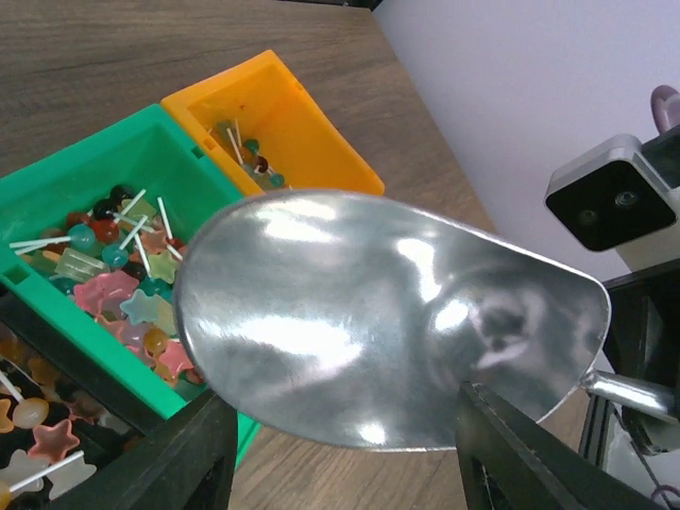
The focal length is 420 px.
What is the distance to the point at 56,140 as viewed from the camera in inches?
10.46

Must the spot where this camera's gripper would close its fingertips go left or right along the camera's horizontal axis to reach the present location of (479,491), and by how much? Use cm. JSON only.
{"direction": "right", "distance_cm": 2.6}

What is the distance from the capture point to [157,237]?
0.887ft

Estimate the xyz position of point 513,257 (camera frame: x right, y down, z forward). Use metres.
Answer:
(0.042, 0.000, 0.102)

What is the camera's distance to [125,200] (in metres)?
0.267

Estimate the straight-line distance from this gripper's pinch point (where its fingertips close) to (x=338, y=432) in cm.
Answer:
0.7

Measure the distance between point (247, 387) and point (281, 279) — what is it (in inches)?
0.93

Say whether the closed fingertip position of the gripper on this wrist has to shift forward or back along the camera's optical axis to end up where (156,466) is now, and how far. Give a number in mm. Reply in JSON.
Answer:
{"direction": "back", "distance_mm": 35}

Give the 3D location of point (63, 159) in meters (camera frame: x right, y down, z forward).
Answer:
(-0.129, -0.045, 0.190)

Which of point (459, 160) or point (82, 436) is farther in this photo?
point (459, 160)

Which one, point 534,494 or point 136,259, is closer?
point 534,494

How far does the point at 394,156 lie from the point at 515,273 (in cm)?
44.4

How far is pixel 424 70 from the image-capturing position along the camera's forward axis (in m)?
0.674

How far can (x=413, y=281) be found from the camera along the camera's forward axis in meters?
0.098

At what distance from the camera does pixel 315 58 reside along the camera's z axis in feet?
1.606

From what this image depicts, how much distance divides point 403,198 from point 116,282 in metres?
0.347

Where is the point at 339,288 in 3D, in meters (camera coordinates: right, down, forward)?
(-0.001, 0.007, 0.092)

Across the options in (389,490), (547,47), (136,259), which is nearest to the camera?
(136,259)

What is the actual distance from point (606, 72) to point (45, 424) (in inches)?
26.72

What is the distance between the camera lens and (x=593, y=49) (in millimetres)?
538

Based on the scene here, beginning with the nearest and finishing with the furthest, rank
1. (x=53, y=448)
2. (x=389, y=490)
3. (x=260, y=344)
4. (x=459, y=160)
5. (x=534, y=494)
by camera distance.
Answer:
(x=534, y=494) < (x=260, y=344) < (x=53, y=448) < (x=389, y=490) < (x=459, y=160)

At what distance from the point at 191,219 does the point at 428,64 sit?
54.1 centimetres

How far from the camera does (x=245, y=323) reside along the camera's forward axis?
0.279 feet

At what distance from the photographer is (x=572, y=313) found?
4.31 inches

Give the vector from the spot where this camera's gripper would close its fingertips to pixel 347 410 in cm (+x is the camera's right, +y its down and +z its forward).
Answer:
(0.0, 0.1, 0.4)

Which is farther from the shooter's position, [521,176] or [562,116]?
[521,176]

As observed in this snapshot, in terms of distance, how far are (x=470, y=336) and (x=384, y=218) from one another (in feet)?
0.155
